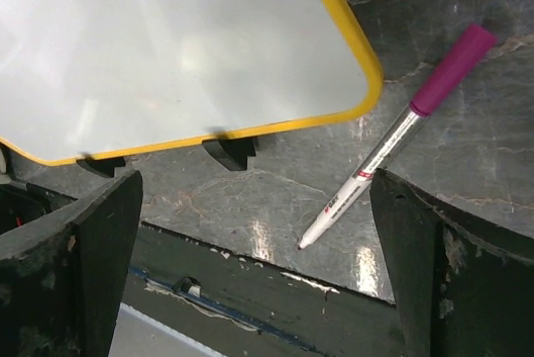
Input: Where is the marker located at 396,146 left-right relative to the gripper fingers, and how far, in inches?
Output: 2.8 inches right
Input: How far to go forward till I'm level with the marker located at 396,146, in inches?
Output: 1.6 inches
